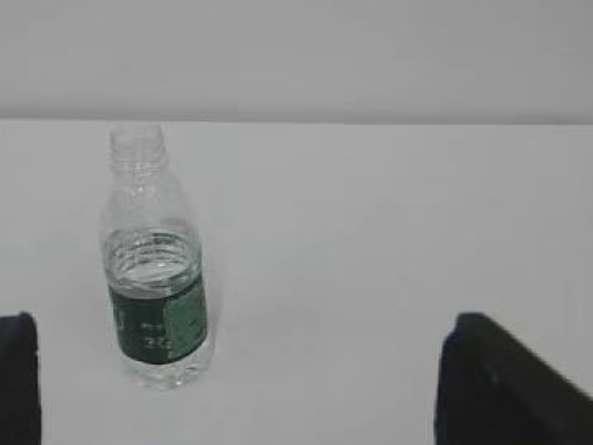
Prompt: farther from camera: the point at 383,357 or the bottle? If it isn't there, say N/A.
Response: The point at 383,357.

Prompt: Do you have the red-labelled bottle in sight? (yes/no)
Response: No.

